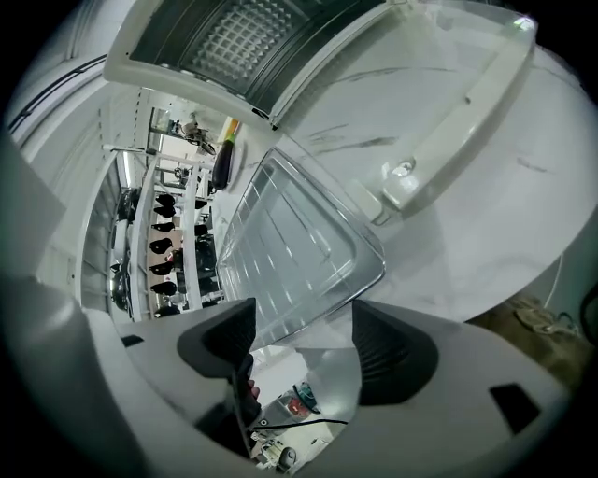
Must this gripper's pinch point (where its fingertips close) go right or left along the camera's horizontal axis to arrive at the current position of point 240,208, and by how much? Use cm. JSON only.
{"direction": "left", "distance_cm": 12.2}

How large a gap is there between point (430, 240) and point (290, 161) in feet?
0.617

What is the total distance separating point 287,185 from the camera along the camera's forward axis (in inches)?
7.49

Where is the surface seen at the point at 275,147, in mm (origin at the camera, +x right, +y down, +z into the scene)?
(-46, -147, 215)

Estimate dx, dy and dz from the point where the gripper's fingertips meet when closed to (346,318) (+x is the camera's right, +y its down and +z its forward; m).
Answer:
(0.050, 0.029, 0.018)

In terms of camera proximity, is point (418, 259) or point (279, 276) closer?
point (418, 259)

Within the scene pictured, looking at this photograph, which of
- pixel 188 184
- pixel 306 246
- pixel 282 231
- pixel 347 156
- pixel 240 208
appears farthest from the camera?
pixel 188 184

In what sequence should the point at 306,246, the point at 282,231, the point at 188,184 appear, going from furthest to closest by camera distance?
the point at 188,184
the point at 282,231
the point at 306,246

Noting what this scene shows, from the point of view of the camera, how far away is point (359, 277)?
0.122m

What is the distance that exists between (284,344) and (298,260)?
135 mm

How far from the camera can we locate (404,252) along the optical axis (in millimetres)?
98

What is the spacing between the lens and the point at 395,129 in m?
0.098

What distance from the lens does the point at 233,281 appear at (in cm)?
29.3

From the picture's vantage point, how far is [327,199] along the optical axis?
0.147 m

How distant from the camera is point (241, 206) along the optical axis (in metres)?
0.277

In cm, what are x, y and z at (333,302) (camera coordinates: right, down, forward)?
(3.1, 7.0, 13.7)

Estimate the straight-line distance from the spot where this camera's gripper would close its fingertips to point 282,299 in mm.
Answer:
93

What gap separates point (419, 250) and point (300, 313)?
147 mm

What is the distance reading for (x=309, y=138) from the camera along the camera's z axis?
164 mm

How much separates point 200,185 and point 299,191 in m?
2.673

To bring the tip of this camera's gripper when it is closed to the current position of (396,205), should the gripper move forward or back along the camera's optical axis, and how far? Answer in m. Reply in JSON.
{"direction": "back", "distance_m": 0.050}

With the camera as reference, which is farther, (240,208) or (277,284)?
(240,208)

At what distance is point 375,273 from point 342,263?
32mm

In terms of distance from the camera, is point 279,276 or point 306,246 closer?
point 306,246

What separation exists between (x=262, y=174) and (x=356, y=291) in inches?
8.95

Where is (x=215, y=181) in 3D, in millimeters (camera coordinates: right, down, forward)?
(-227, -139, 322)

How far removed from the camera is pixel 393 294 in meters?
0.101
